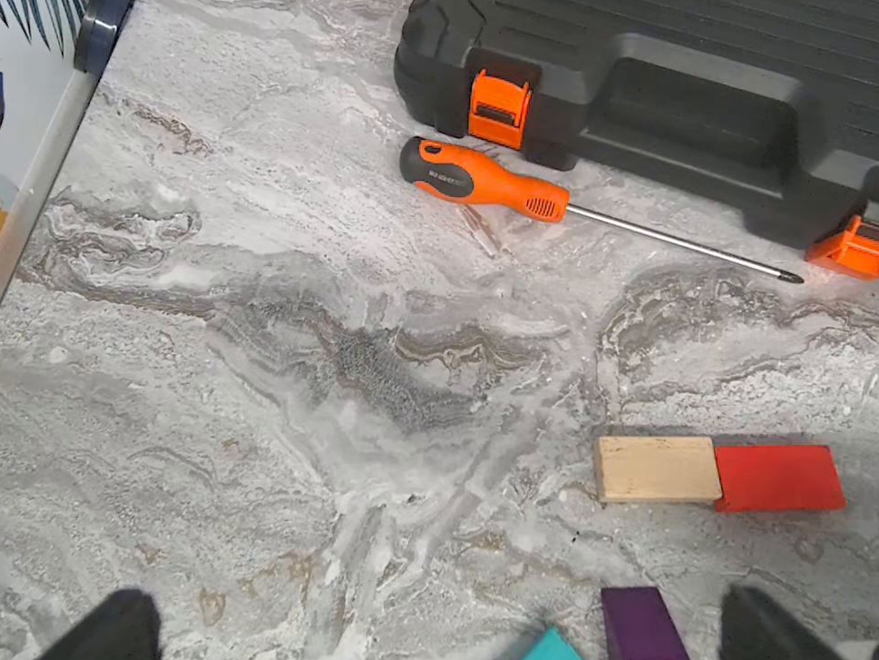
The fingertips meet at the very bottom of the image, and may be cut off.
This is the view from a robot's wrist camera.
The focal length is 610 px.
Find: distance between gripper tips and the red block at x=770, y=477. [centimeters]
Roughly 27.8cm.
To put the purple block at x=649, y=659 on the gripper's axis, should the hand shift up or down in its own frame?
Shift down.
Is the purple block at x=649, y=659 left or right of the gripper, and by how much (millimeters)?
93mm right or so.
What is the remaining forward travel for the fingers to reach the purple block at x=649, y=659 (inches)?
Approximately 4.2in.
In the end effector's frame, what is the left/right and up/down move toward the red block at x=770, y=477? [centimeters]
It's 16.9cm right and 13.7cm down in the gripper's frame.
